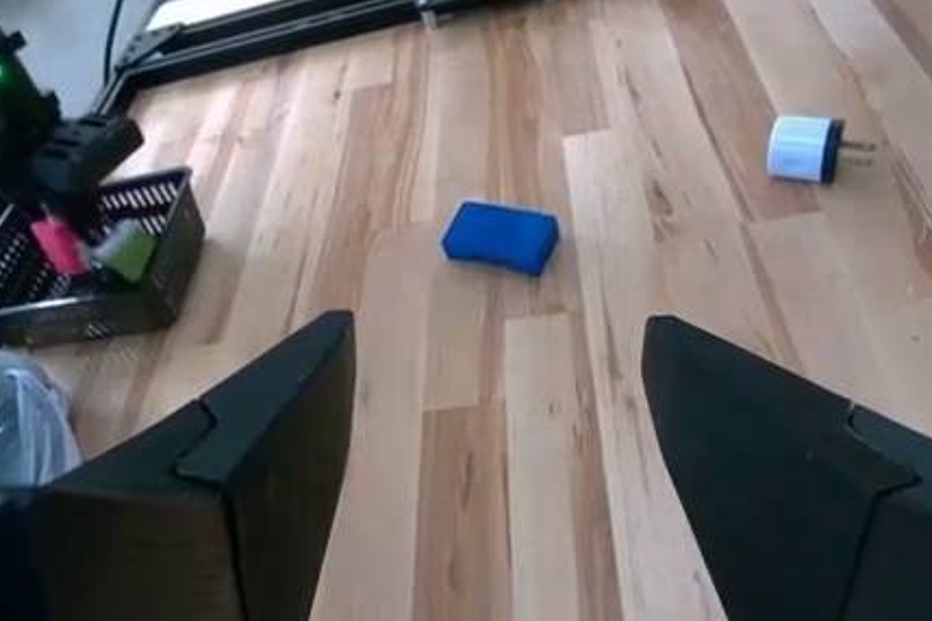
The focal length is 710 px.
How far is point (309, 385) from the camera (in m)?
0.081
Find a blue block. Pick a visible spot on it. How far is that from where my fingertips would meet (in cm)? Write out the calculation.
Where the fingertips would meet: pixel (506, 359), depth ≈ 11.0 cm
Blue block: pixel (496, 233), depth ≈ 40.9 cm
Forward = object depth - fingertip depth = 40.9 - 11.0 = 29.9 cm
Right of the fingertips ≈ 2.2 cm
Down from the fingertips ≈ -2.1 cm
Distance = √(forward² + right² + down²) = √(29.9² + 2.2² + (-2.1)²) = 30.1 cm
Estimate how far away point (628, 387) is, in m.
0.338
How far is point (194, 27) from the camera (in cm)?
71.3
